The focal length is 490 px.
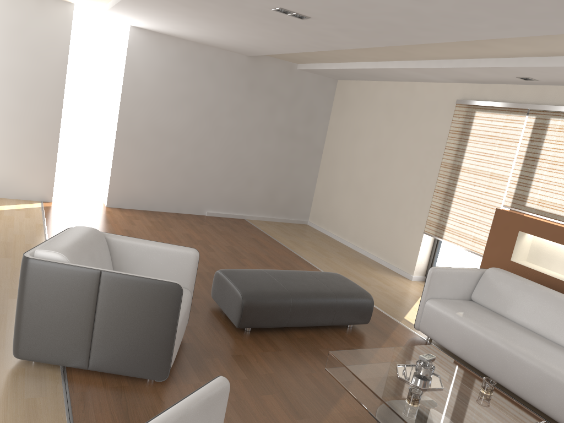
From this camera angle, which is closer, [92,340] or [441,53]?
[92,340]

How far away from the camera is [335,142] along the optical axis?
808cm

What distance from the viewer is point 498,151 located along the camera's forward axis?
5.31 metres

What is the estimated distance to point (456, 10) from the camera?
9.85 feet

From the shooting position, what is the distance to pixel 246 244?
21.1 feet

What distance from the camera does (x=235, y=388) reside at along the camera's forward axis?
3.01 m

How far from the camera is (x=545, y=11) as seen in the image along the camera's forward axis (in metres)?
2.70

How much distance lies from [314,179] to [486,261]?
12.4ft

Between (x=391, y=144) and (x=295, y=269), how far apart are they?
7.85ft

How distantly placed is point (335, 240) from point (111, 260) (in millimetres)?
4799

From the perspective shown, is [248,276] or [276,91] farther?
[276,91]

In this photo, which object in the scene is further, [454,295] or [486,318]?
[454,295]

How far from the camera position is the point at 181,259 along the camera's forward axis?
3.43 metres

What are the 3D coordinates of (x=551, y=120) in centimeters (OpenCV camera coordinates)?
(265, -90, 480)

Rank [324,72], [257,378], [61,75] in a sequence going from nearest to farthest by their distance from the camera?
[257,378] < [61,75] < [324,72]

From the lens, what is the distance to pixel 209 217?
300 inches

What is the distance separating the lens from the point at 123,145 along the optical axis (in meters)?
6.87

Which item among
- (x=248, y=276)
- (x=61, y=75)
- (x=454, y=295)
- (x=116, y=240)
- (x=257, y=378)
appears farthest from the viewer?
(x=61, y=75)

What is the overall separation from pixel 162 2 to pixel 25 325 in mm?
3186

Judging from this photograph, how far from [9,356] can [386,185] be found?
17.0ft

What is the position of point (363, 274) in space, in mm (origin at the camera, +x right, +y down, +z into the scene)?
(1017, 789, 6112)

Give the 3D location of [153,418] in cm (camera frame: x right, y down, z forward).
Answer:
(-40, 65, 154)

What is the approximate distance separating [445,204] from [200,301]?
325cm
